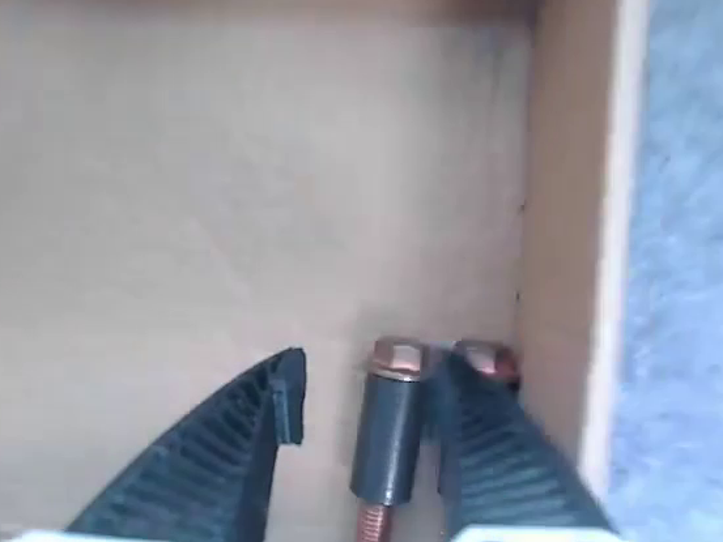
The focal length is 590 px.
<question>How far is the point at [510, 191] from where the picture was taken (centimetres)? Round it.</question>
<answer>around 18 cm</answer>
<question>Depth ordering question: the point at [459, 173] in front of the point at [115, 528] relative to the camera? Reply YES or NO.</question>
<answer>NO</answer>
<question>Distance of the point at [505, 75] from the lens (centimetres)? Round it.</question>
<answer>around 18 cm</answer>
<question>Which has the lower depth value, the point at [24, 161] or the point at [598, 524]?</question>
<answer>the point at [598, 524]</answer>
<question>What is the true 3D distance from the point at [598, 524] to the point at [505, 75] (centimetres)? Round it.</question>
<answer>around 14 cm</answer>
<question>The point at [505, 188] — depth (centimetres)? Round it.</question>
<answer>around 18 cm</answer>
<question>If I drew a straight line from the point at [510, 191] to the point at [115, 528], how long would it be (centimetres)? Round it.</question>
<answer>around 14 cm</answer>
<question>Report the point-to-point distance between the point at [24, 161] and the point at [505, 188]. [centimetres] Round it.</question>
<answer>around 16 cm</answer>
